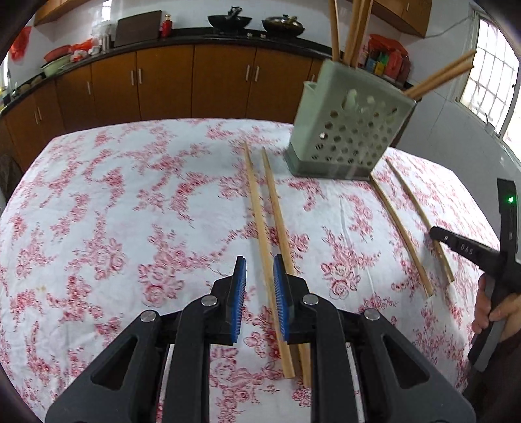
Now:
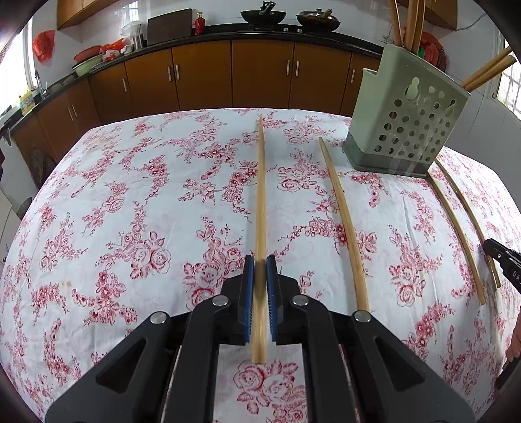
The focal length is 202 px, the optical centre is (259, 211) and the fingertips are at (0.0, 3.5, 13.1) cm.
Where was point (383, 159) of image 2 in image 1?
[321, 166]
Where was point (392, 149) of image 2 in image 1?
[330, 156]
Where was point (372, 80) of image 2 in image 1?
[310, 93]
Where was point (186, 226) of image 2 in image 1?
[140, 233]
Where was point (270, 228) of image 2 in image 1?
[209, 232]
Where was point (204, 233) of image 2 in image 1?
[154, 238]
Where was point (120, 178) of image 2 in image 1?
[82, 189]
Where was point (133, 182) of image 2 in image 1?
[94, 192]
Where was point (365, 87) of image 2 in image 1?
[304, 99]
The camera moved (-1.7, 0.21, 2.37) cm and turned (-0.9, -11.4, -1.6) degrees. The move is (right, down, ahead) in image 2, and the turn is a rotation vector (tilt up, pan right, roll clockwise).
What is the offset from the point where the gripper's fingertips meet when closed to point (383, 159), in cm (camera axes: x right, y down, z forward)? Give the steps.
In image 1: (321, 166)
Lens distortion: too large to triangulate
Depth by eye ≈ 19.0 cm
Right of the camera ≈ 13.8 cm
Down from the camera ≈ -5.8 cm
From the fingertips = (right, down, depth) − fingertips = (13.8, -5.8, 19.0) − (0.0, 3.5, 13.1) = (13.8, -9.3, 5.9) cm
Between the fingers? no
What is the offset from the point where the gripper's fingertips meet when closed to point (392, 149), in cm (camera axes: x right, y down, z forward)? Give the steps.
In image 1: (330, 156)
Lens distortion: too large to triangulate
Depth by eye ≈ 17.8 cm
Right of the camera ≈ 14.6 cm
Down from the camera ≈ -6.8 cm
From the fingertips = (right, down, depth) − fingertips = (14.6, -6.8, 17.8) − (0.0, 3.5, 13.1) = (14.6, -10.3, 4.7) cm
Between the fingers? no
